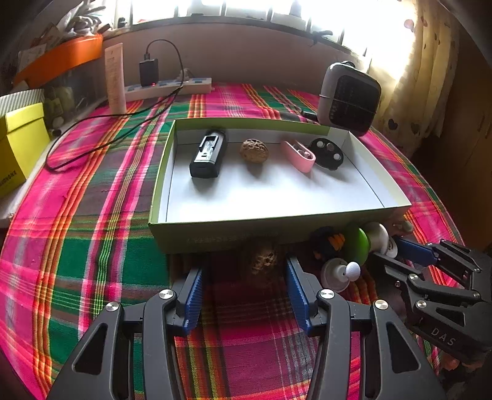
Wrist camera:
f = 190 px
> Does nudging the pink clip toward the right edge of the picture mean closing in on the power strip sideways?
no
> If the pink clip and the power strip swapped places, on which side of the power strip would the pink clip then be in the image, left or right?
left
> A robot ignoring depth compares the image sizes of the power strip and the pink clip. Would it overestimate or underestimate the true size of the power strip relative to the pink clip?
underestimate
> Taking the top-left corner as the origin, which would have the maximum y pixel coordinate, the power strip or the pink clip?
the pink clip
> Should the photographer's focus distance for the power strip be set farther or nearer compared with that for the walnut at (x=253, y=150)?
farther
